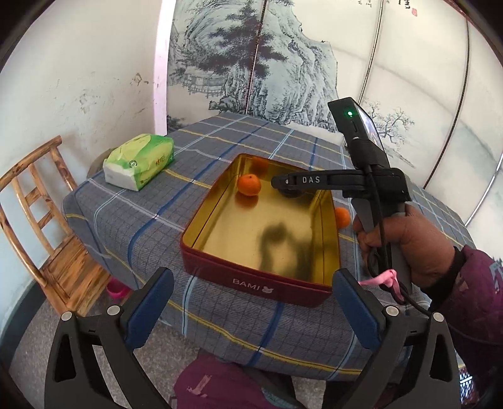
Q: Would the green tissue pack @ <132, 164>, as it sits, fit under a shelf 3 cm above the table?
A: no
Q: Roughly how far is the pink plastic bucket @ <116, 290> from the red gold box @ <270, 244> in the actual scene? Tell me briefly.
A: The distance is about 82.5 cm.
